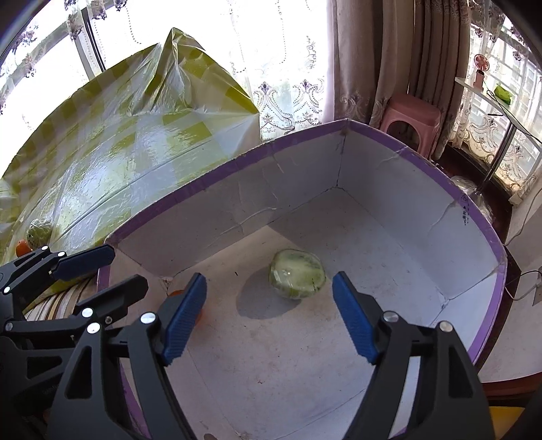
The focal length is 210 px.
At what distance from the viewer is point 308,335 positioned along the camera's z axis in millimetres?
193

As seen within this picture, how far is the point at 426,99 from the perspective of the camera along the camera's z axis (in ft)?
2.75

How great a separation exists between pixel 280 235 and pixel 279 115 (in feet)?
3.00

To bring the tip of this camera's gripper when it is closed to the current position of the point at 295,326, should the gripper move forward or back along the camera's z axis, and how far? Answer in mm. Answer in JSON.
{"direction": "forward", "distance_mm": 71}

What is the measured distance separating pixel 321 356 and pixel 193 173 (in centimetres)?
22.6

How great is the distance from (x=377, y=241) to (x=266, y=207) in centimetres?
15.0

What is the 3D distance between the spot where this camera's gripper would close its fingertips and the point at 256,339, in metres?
0.11

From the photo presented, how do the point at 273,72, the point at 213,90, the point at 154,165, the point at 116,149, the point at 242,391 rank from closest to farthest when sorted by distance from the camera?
the point at 242,391, the point at 154,165, the point at 213,90, the point at 116,149, the point at 273,72

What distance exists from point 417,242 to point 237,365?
0.25m

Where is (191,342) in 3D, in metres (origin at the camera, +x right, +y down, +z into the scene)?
(-0.089, 0.135, 0.197)

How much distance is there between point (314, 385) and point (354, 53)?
1017 mm

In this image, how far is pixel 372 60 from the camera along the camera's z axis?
60.5 cm

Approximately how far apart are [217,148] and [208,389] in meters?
0.26

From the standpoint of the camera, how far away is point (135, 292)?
105mm

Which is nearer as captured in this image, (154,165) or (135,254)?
(135,254)

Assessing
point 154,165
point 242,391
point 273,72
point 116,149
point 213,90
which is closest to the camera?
point 242,391

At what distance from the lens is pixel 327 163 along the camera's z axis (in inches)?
10.02

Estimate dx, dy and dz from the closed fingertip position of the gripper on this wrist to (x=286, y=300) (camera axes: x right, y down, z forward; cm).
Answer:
(1.7, 4.9, 8.9)

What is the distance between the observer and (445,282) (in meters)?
0.18

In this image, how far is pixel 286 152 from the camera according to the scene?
0.21 meters

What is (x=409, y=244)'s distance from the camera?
0.22m

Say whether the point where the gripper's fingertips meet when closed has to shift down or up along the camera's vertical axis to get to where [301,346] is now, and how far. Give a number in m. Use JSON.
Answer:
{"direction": "down", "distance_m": 0.091}

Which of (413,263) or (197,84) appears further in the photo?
(197,84)

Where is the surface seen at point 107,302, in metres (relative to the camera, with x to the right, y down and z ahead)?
(-0.091, 0.045, 0.084)

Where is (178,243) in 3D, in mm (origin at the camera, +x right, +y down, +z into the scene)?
(-101, 23, 212)

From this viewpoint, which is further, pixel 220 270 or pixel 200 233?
pixel 220 270

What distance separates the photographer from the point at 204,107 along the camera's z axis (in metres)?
0.27
